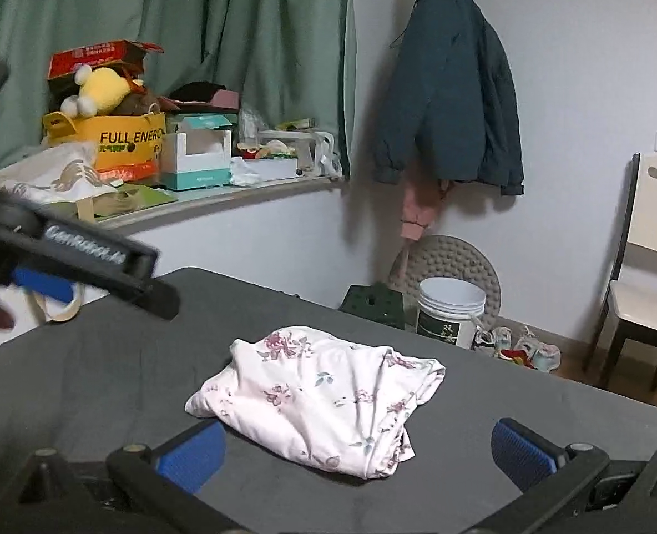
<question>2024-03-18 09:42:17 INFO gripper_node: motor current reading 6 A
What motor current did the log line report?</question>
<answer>The reported motor current was 6 A.</answer>
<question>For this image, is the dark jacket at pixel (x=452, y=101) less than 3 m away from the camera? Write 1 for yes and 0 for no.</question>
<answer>1</answer>
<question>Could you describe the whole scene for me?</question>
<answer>A bundled piece of white cloth with a floral print lies on a dark grey surface, with black and blue gripper parts around the edges of the view. Behind it, a windowsill in front of green curtains is crowded with boxes, bags and a plush toy. A dark jacket hangs on the white wall to the right, above a bucket and some shoes on the floor.</answer>
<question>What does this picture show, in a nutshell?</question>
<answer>It shows a crumpled floral cloth on a dark grey surface in a lived-in room, seen from among black and blue gripper parts.</answer>
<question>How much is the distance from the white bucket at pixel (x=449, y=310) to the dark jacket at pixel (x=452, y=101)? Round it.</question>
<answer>About 0.7 m, straight-line.</answer>
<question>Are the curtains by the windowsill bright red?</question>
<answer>No, the curtains are green.</answer>
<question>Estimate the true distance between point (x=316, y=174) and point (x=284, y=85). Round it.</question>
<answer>That's roughly 0.4 m.</answer>
